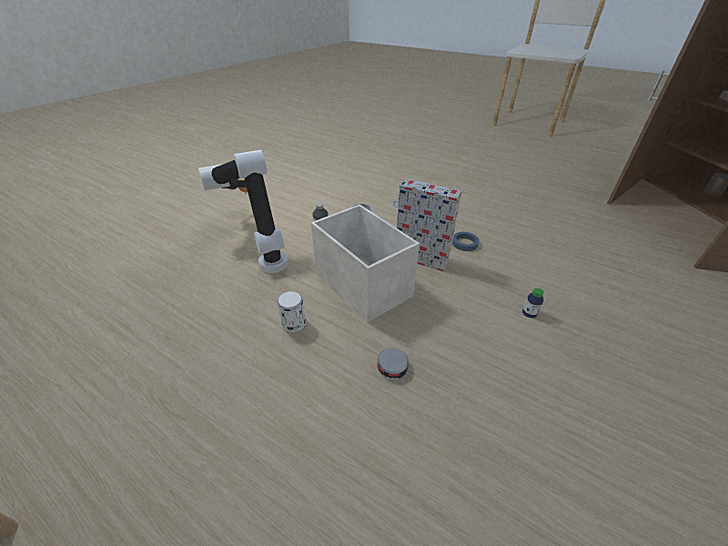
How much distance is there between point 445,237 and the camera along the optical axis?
1.253 metres

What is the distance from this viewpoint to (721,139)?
5.936 ft

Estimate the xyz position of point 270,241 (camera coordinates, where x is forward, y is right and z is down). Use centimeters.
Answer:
(126.0, -32.3, -10.9)

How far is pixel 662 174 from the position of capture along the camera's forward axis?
1946 millimetres

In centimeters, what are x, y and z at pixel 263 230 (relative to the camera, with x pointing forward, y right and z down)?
(125.1, -34.6, -14.6)

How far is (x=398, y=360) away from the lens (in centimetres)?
99.2

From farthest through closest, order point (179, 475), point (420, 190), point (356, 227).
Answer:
point (356, 227)
point (420, 190)
point (179, 475)

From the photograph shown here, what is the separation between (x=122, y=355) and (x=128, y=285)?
329mm

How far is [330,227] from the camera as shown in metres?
1.240

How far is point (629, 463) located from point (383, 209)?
48.73 inches

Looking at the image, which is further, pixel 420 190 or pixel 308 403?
pixel 420 190

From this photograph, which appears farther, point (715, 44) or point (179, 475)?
point (715, 44)

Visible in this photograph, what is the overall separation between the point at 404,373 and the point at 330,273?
0.421m

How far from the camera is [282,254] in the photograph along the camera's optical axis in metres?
1.362

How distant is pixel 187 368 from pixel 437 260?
87.7 cm

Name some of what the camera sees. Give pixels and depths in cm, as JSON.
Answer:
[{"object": "box", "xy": [429, 219], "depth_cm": 124.1}, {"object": "can", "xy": [392, 363], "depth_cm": 98.5}, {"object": "bottle", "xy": [533, 303], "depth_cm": 112.7}]

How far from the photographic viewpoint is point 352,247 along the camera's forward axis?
1.361 metres

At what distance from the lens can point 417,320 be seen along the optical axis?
115.3 centimetres
